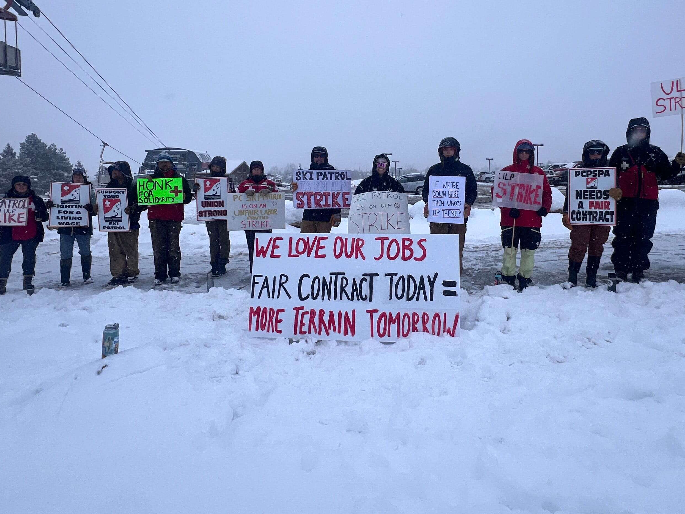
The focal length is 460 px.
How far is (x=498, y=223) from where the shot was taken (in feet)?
45.7

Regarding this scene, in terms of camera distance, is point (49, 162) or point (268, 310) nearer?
point (268, 310)

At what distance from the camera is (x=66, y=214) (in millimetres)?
8210

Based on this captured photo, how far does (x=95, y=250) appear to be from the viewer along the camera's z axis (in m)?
12.2

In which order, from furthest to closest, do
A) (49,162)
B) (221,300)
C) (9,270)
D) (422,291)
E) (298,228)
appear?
(49,162)
(298,228)
(9,270)
(221,300)
(422,291)

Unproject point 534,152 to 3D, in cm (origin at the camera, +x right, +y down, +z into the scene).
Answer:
(271, -147, 615)

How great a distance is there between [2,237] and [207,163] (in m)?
11.9

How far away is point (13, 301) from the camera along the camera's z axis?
7188mm

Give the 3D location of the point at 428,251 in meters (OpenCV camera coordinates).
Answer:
(0.93, -0.06, 4.85)

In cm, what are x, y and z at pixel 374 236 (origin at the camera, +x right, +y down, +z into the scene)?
(37, -24, 508)

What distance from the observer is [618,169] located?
244 inches

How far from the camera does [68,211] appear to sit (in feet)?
26.9

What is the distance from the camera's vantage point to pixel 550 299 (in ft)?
17.8

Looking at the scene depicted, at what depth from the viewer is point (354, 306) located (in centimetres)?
490

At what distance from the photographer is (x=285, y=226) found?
364 inches

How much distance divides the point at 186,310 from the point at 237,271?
2806 millimetres

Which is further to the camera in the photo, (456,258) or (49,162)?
(49,162)

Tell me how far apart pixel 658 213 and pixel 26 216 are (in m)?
16.5

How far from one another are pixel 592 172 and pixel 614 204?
0.53 metres

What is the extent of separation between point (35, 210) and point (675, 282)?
9.68 metres

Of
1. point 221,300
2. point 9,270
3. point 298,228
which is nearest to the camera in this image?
point 221,300

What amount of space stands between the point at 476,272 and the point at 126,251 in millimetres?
6036
